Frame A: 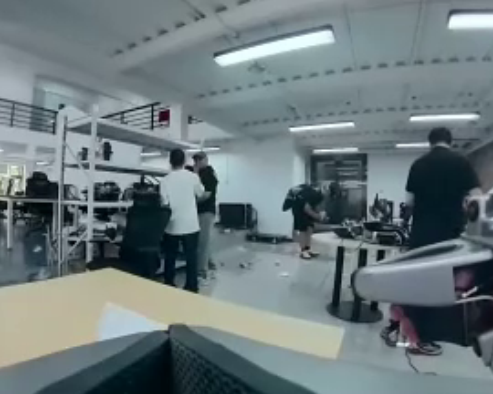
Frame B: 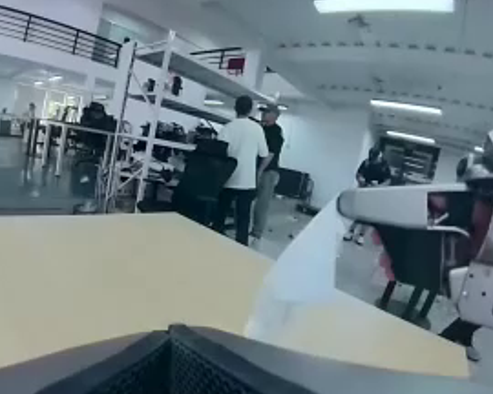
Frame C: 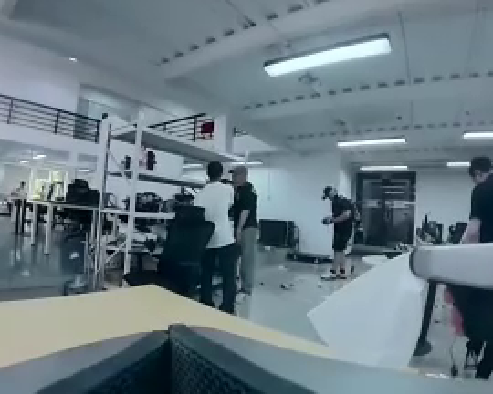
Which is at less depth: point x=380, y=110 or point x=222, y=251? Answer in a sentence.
Between point x=380, y=110 and point x=222, y=251, the lens is nearest to point x=222, y=251.

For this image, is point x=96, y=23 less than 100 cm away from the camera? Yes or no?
No.

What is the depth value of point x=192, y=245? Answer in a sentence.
The estimated depth of point x=192, y=245 from the camera is 231 cm.

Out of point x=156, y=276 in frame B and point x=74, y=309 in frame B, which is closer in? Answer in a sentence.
Between point x=74, y=309 in frame B and point x=156, y=276 in frame B, the nearer to the camera turns out to be point x=74, y=309 in frame B.

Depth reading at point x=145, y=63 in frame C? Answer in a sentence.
The range from the camera to point x=145, y=63 in frame C is 277 cm.

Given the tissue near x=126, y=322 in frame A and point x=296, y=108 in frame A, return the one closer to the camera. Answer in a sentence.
Comparing how far the tissue near x=126, y=322 in frame A and point x=296, y=108 in frame A are from the camera, the nearer is the tissue near x=126, y=322 in frame A.

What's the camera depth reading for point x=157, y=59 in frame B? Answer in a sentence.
In camera coordinates, point x=157, y=59 in frame B has a depth of 230 cm.

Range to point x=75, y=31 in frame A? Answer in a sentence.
Measured from the camera, point x=75, y=31 in frame A is 212 cm away.

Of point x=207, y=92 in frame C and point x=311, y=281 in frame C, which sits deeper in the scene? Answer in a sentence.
Of the pair point x=207, y=92 in frame C and point x=311, y=281 in frame C, the one farther out is point x=311, y=281 in frame C.

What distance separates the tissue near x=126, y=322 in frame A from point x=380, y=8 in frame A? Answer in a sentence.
Between the tissue near x=126, y=322 in frame A and point x=380, y=8 in frame A, the distance is 279 cm.

